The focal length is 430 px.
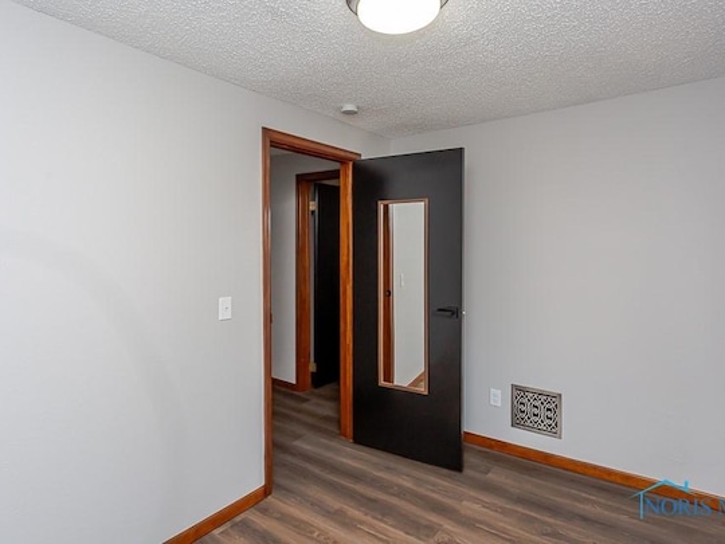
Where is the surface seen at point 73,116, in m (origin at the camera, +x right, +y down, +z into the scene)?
(-1.13, -0.61, 1.66)

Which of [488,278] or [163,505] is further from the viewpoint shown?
[488,278]

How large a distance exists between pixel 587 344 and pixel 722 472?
34.8 inches

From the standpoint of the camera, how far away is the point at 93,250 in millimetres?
1727

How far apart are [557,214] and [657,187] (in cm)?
53

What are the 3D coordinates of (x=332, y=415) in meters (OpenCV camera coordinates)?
(-0.26, 1.23, 3.69)

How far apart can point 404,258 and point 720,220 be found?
5.72ft

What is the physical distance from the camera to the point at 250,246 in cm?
239

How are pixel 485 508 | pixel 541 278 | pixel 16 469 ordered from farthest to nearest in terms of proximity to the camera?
1. pixel 541 278
2. pixel 485 508
3. pixel 16 469

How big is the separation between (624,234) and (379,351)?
66.6 inches

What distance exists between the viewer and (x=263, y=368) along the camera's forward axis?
2.49 metres

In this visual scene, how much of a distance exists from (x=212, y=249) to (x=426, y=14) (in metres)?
1.44

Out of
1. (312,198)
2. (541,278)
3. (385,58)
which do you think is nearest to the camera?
(385,58)

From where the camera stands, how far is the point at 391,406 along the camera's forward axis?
301cm

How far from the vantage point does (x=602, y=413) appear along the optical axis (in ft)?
8.79

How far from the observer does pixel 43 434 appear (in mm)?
1598

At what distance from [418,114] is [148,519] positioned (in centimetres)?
272

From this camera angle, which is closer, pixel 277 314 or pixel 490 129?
pixel 490 129

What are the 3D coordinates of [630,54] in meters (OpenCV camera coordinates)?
(1.20, -0.98, 1.98)

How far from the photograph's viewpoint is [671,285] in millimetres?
2445

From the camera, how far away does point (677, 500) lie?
7.99ft

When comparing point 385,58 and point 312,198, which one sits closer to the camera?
point 385,58

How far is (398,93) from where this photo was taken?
2463 mm
